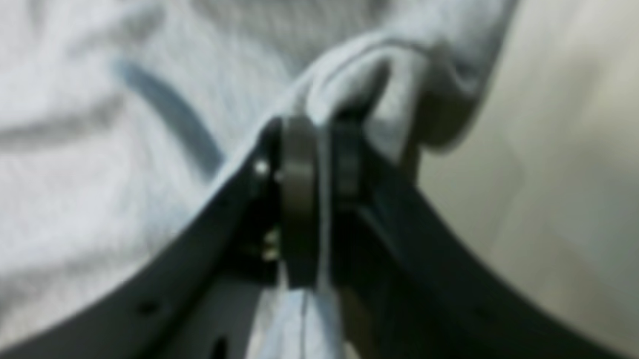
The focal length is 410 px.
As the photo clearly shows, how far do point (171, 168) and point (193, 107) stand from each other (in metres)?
0.025

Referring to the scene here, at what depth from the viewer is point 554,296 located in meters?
0.144

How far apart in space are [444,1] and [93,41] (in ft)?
0.458

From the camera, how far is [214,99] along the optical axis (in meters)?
0.155

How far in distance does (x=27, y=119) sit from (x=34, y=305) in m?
0.078

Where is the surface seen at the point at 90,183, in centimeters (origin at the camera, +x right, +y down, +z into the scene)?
(-9.4, 0.2, 16.7)

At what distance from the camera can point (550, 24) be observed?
0.460 feet

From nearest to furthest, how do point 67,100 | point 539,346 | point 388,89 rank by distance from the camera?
1. point 539,346
2. point 388,89
3. point 67,100

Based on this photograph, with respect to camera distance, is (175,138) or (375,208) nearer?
(375,208)

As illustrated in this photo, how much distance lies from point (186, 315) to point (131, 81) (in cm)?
13.0

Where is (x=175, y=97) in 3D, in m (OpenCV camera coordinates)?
(-0.056, -0.032, 0.157)

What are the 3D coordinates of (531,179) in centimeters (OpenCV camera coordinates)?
(7.5, 0.0, 14.4)

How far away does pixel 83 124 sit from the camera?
6.58 inches

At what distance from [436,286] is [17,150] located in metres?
0.190

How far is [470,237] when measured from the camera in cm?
15.0

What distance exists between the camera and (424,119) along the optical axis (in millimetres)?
153

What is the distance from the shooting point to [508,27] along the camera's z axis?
5.48 inches

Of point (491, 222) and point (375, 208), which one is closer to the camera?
point (375, 208)

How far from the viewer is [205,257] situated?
0.070m

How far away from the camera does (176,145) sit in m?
0.153

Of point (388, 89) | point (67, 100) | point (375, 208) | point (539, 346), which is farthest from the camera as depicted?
point (67, 100)

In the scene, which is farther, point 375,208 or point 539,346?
point 375,208
